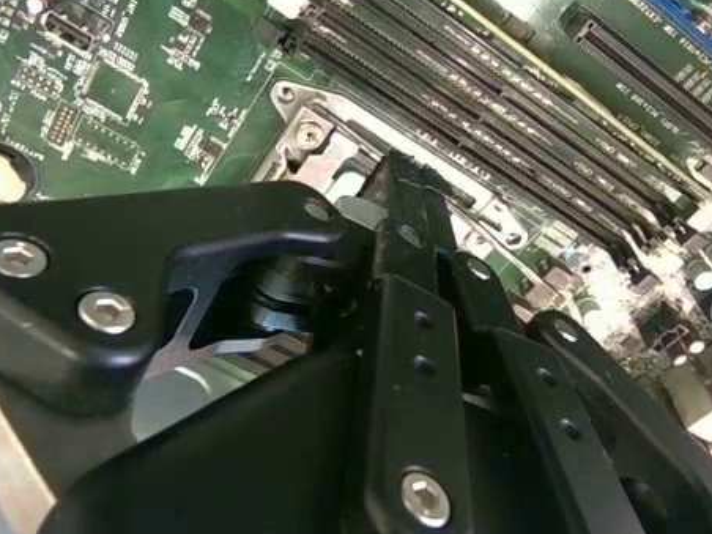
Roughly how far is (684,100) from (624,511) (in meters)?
0.148

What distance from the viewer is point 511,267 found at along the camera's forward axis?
22.9 centimetres

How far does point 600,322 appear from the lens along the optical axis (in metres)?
0.242

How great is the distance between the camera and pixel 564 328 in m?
0.119

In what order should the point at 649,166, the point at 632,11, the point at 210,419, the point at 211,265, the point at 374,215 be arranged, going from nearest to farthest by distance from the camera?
the point at 210,419
the point at 211,265
the point at 374,215
the point at 632,11
the point at 649,166

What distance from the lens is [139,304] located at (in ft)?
0.243

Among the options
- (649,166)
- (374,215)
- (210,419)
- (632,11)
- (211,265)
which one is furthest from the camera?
(649,166)

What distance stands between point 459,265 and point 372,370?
49 millimetres

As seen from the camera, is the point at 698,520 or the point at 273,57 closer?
the point at 698,520

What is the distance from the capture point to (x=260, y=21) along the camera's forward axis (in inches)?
6.37

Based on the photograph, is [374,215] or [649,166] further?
[649,166]

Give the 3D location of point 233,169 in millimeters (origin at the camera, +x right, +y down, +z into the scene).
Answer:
(-41, -33, 209)

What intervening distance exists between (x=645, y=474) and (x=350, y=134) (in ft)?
0.425

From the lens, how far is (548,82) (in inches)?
7.28

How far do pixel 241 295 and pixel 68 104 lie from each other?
0.422 feet

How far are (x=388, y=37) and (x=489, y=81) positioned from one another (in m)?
0.033

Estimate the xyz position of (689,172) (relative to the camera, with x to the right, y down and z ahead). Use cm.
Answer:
(11.1, -3.1, 20.5)

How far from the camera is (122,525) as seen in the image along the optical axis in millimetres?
55

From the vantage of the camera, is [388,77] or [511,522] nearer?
[511,522]

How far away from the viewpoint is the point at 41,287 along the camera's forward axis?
0.227ft

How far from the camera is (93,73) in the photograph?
19.0 centimetres

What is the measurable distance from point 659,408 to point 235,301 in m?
0.073

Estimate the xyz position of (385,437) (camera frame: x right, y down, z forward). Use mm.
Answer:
(3, 18, 69)
